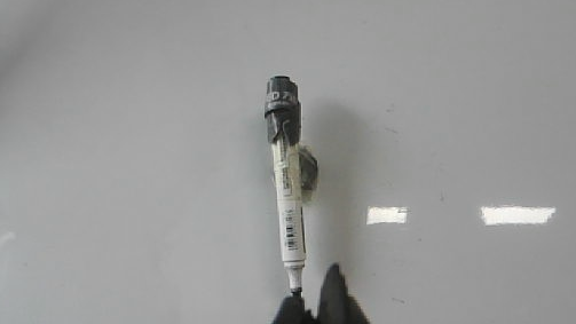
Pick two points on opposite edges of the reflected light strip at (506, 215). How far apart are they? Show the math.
Actual size ≈ 4.4 cm
Edges: (481, 215), (552, 215)
Apparent size = 552 - 481 = 71 px
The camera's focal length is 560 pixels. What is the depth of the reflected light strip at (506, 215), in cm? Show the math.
Depth = focal length * actual size / apparent size = 560 * 4.4 / 71 = 34.7 cm
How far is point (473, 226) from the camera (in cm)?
35.8
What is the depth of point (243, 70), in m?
0.38
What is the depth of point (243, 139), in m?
0.37
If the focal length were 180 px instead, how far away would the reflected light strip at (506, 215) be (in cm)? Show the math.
Depth = focal length * actual size / apparent size = 180 * 4.4 / 71 = 11.2 cm
